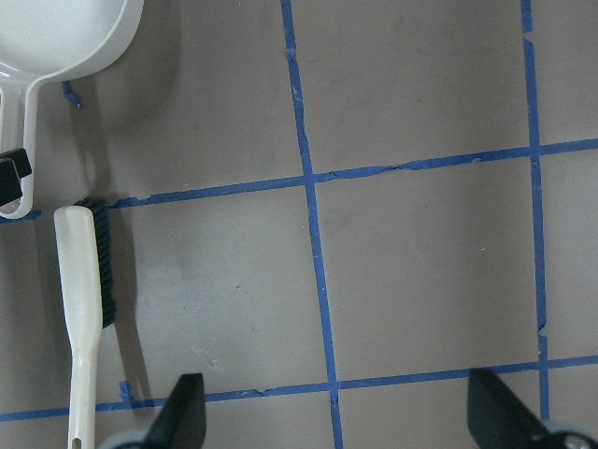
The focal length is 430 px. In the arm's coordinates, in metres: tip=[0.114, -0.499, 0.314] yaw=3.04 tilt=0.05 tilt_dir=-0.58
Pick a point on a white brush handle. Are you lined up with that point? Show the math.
White brush handle: at (73, 220)
Where the gripper would land: (326, 251)
Error right in the image ≈ -0.249 m
Error up in the image ≈ 0.044 m
Image right, in the arm's axes = (cos(yaw), sin(yaw)) = (cos(3.04), sin(3.04)) = (-0.995, 0.101)
Image up, in the arm's axes = (-sin(yaw), cos(yaw)) = (-0.101, -0.995)
Move = error right · image right + error up · image up = -0.249 · (-0.995, 0.101) + 0.044 · (-0.101, -0.995) = (0.243, -0.069) m
Target = tip + move = (0.114, -0.499) + (0.243, -0.069) = (0.357, -0.568) m
Length of the move = √(0.243² + (-0.069)²) = 0.253 m
Lined up (within 0.02 m)? 0.253 ≥ 0.02, so no
